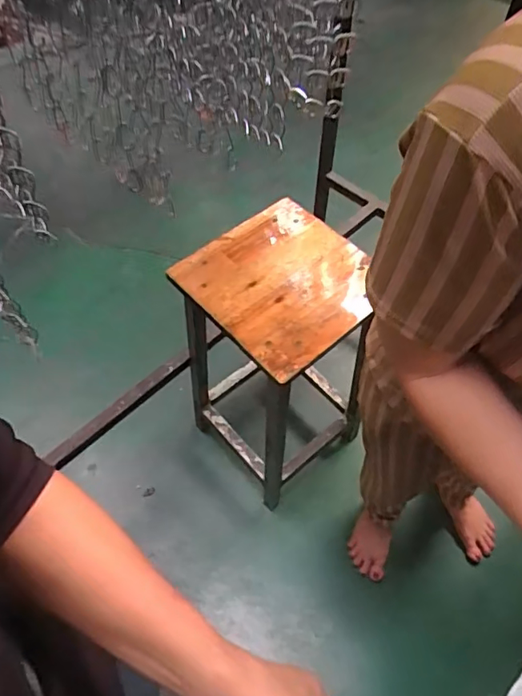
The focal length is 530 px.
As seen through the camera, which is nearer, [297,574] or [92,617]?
[92,617]

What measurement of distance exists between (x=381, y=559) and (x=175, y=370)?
0.64 meters

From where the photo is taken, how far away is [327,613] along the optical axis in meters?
1.21

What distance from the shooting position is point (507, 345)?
43.0cm

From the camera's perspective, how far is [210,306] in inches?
34.55

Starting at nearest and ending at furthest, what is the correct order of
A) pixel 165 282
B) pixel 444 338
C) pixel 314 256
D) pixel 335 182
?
pixel 444 338 → pixel 314 256 → pixel 335 182 → pixel 165 282

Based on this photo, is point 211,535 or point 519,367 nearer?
point 519,367

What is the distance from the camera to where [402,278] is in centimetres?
39.7

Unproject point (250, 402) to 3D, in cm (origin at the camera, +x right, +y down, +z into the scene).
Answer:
(-2.8, 13.9, 136.6)

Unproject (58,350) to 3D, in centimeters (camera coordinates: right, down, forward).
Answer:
(-64.9, 0.9, 170.8)

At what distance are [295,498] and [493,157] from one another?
1.10 m

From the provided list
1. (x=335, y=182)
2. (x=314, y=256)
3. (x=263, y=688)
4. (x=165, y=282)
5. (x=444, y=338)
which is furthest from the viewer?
(x=165, y=282)

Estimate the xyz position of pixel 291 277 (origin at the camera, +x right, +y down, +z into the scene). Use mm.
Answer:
(52, -123, 922)

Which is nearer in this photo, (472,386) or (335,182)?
(472,386)

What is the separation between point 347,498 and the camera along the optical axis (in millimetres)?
1269

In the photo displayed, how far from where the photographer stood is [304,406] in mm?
1373

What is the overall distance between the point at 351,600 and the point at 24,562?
105.0cm

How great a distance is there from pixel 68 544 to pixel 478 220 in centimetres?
32.8

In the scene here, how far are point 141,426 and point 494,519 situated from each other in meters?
0.89

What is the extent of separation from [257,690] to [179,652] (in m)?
0.05

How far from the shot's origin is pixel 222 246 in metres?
0.95

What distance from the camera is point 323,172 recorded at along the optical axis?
1.45m

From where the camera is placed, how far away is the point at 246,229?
971mm
